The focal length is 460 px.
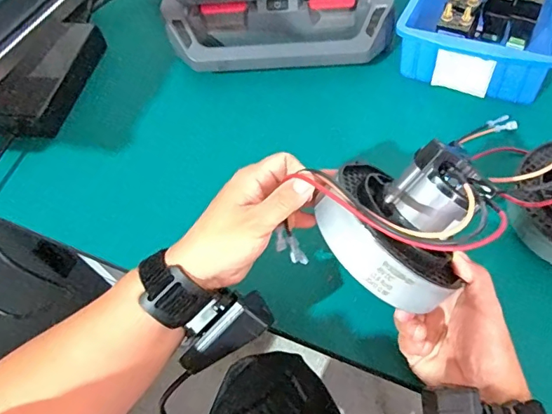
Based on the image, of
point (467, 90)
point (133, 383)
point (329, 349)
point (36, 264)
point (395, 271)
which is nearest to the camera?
point (395, 271)

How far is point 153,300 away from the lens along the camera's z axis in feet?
1.06

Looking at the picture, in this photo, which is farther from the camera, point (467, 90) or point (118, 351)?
point (467, 90)

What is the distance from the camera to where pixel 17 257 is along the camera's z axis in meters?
0.73

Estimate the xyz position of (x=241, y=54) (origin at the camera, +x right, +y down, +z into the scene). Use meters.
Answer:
(-0.041, -0.187, 0.566)

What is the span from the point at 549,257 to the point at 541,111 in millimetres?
194

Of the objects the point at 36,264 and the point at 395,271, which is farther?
the point at 36,264

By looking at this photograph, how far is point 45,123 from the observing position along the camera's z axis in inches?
22.43

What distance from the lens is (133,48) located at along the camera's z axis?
0.63 m

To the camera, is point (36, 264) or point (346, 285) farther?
point (36, 264)

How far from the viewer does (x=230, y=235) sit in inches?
12.73

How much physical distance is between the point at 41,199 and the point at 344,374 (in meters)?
0.79

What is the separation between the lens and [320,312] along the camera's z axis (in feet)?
1.34

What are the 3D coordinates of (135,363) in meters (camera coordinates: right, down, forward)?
(-0.096, 0.107, 0.337)

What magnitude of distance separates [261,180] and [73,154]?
0.33 m

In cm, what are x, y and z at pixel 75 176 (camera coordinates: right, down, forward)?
(-23.7, -3.8, 58.0)

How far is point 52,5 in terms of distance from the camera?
0.73 meters

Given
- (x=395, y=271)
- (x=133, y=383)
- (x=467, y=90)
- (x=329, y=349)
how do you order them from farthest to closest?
1. (x=467, y=90)
2. (x=329, y=349)
3. (x=133, y=383)
4. (x=395, y=271)

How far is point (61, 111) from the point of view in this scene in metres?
0.58

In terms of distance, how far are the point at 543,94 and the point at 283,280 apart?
0.38 m

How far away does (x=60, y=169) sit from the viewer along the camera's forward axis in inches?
22.40

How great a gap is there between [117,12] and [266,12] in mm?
229

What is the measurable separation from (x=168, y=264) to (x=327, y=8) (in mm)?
384
